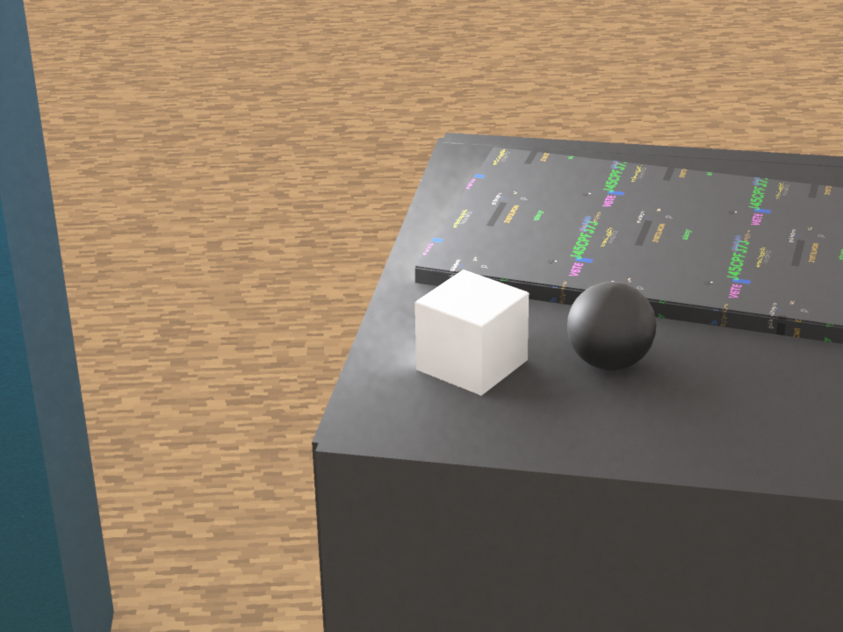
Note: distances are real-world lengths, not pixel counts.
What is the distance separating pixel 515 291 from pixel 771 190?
8.95 inches

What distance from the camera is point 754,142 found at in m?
4.163

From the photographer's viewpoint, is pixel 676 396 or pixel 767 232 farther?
pixel 767 232

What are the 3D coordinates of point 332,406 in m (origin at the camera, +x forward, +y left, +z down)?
(0.763, 0.042, 0.043)

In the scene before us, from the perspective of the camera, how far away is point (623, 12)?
5.000m

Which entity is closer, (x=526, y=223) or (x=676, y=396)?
(x=676, y=396)

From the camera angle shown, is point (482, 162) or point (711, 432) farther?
point (482, 162)

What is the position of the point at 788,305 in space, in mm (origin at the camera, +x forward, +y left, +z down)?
(818, -186, -6)

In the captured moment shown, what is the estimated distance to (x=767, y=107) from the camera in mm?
4355

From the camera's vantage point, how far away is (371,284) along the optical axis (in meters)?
3.556

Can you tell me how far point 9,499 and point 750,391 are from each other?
1.563 meters

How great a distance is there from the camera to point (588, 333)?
2.506 ft

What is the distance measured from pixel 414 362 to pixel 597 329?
9.5cm

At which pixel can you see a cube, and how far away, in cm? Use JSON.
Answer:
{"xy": [471, 332], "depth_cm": 75.4}

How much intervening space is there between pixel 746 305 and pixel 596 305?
9.8cm

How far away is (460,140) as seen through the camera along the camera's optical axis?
101.9cm

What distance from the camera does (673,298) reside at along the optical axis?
825mm

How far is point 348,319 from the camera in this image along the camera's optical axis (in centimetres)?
342.8
